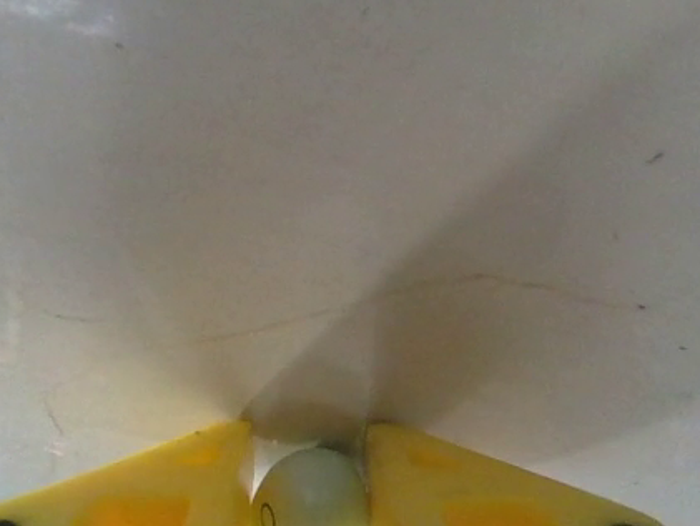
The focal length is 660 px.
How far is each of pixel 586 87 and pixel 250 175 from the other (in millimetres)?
31

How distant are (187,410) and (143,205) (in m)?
0.035

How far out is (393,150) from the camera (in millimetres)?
60

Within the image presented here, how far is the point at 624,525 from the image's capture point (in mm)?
67

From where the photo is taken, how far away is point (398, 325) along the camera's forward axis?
7.6 centimetres

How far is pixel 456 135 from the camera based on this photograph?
0.059m

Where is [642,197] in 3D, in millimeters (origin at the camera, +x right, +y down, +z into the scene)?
(28, -6, 64)

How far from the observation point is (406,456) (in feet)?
0.265

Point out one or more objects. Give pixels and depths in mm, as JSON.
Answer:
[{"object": "small pale earbud", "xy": [308, 515], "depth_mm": 84}]

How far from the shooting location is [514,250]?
68 millimetres

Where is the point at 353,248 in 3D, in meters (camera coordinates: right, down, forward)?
(0.000, -0.002, 0.069)

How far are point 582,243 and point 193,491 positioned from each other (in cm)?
4.8

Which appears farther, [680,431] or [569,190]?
[680,431]

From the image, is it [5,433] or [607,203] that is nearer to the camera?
[607,203]

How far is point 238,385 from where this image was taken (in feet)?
0.278

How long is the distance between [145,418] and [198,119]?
0.050 meters

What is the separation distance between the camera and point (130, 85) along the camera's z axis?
0.183 ft

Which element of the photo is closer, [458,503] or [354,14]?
[354,14]
